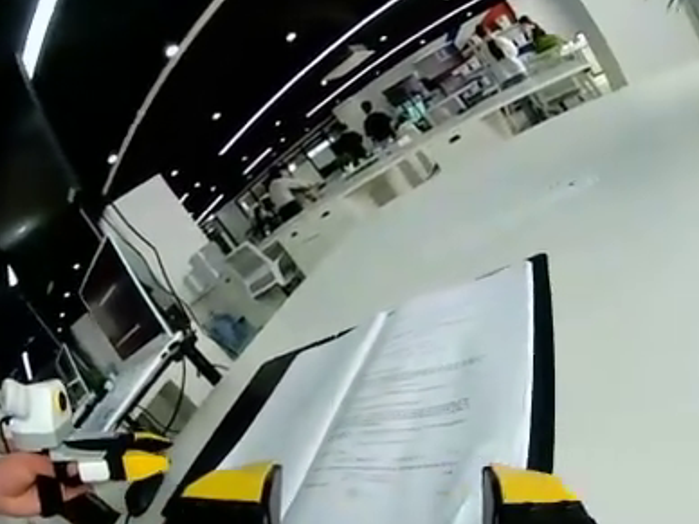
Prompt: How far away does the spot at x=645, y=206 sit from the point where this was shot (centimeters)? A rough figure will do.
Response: Roughly 30 cm.

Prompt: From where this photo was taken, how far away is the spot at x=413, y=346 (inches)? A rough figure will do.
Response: Roughly 14 in.

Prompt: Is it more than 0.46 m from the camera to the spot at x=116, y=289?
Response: Yes.

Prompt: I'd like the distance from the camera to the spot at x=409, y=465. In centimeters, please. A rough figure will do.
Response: Roughly 22 cm.

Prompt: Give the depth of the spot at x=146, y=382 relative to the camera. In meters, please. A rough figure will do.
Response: Roughly 0.58 m.

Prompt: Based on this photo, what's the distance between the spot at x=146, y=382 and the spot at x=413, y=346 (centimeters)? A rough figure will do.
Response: Roughly 50 cm.

